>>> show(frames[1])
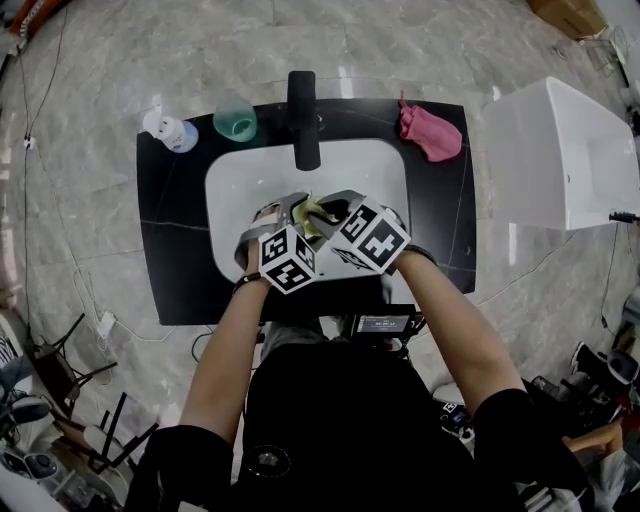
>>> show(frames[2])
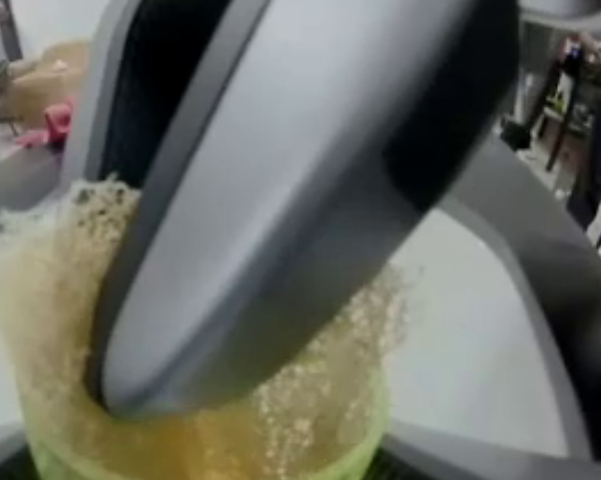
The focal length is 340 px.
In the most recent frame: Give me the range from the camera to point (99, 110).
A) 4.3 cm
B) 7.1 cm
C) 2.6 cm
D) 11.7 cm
B) 7.1 cm
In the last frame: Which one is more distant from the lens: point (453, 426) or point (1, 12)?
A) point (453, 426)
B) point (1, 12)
B) point (1, 12)
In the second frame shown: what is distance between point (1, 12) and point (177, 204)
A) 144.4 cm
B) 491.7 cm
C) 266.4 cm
B) 491.7 cm
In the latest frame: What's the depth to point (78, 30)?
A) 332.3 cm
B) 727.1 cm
A) 332.3 cm
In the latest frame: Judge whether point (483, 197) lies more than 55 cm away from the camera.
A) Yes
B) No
B) No
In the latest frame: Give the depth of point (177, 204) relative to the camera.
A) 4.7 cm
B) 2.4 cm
A) 4.7 cm
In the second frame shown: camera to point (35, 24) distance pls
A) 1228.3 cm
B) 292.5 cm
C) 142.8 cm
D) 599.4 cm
B) 292.5 cm
